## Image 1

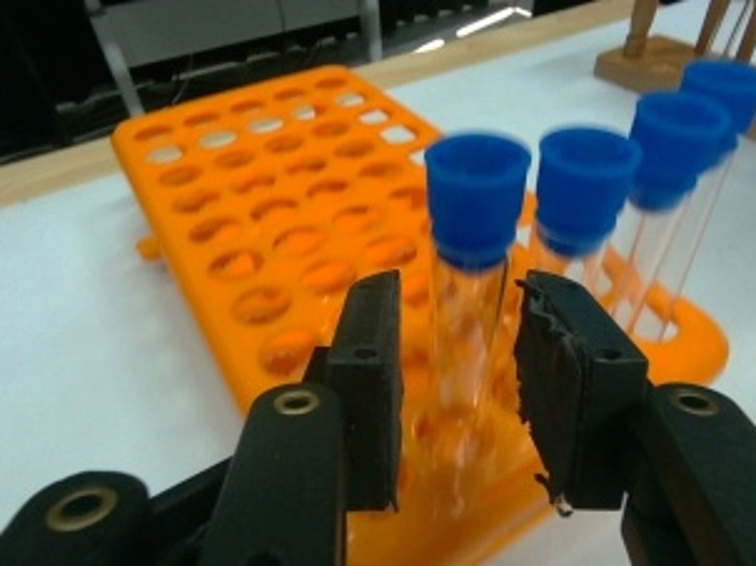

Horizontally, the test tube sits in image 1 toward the right.
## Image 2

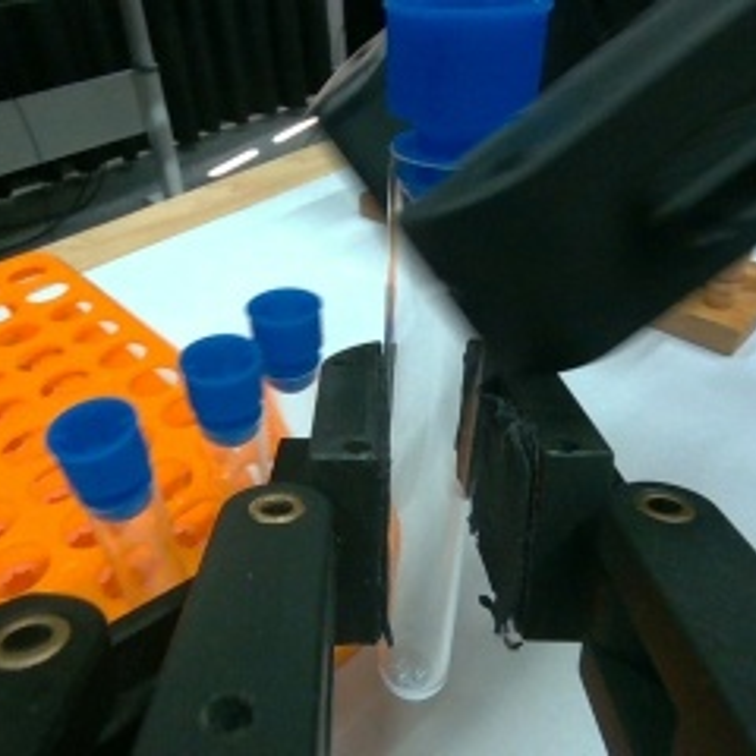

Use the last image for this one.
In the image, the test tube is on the left.
